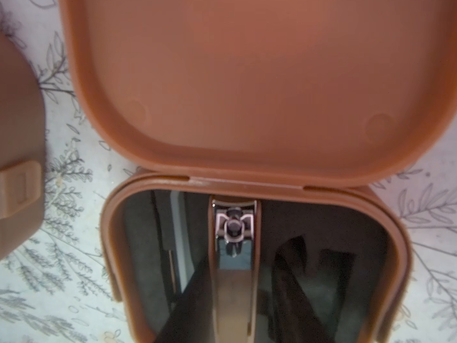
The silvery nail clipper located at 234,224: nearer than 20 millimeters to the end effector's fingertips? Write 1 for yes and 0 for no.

0

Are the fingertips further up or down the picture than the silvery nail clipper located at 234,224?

down

